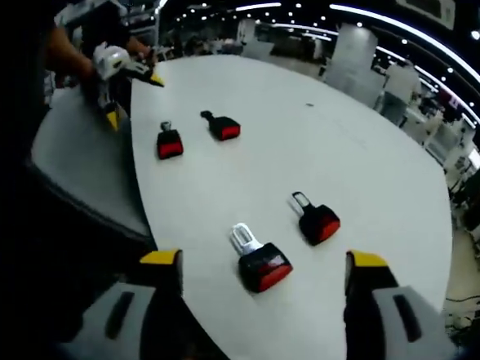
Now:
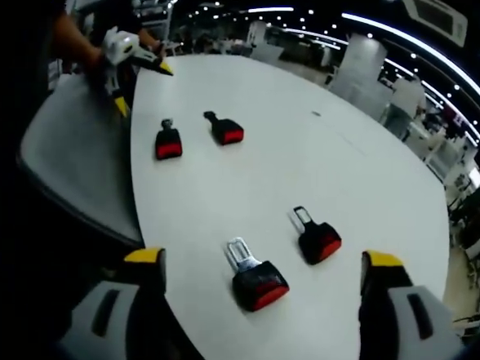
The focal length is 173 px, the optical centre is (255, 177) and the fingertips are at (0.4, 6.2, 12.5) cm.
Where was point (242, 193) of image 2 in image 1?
[242, 183]
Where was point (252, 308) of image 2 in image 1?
[258, 290]
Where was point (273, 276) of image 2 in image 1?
[276, 257]
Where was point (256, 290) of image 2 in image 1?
[261, 272]
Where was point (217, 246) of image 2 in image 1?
[221, 234]
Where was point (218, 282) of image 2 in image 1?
[224, 267]
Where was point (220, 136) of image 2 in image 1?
[218, 133]
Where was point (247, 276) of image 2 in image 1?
[252, 259]
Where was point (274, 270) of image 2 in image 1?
[277, 251]
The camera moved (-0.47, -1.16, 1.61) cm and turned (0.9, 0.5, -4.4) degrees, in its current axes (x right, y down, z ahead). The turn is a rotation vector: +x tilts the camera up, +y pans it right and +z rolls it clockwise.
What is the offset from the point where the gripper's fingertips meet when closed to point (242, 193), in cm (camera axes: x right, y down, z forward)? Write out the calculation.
Same point in image 1: (242, 183)
Lens distortion: small
Corrected for the turn = (242, 183) rotated by (-0.9, -0.5, 4.4) degrees = (240, 185)
Shift in y = 185 - 193 = -8 px, too small to triangulate
Depth ~ 26.3 cm
Right of the camera = (x - centre x) * depth / focal length = (242 - 255) * 26.3 / 173 = -2.0 cm
Down from the camera = (y - centre y) * depth / focal length = (193 - 177) * 26.3 / 173 = 2.4 cm
Offset = (right, down, depth) - fingertips = (-2.0, 2.4, 26.3) - (0.4, 6.2, 12.5) = (-2.4, -3.8, 13.8) cm
Is that point where the fingertips would close? no
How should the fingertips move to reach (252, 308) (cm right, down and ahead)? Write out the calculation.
Same point in image 1: (258, 290)
Lens distortion: too large to triangulate
Depth ~ 13.9 cm
Right of the camera ~ -0.3 cm
Down from the camera ~ 13.4 cm
Offset = (right, down, depth) - fingertips = (-0.3, 13.4, 13.9) - (0.4, 6.2, 12.5) = (-0.7, 7.2, 1.4) cm
Is that point where the fingertips would close? no
